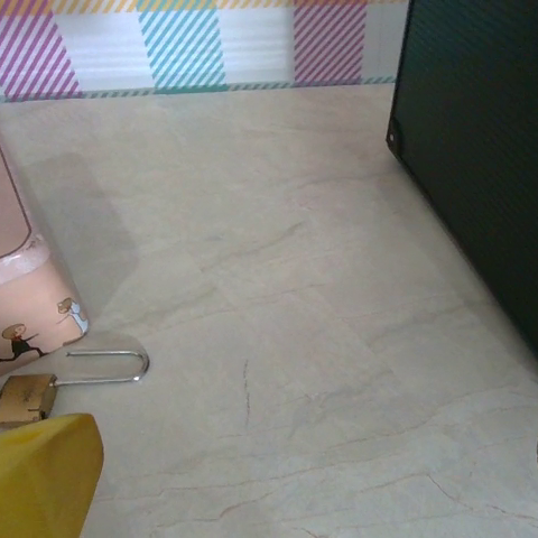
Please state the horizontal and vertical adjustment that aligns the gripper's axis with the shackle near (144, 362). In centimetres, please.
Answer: left: 11.0 cm, then down: 10.5 cm
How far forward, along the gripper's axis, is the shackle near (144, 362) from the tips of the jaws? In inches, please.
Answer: ~6.2 in
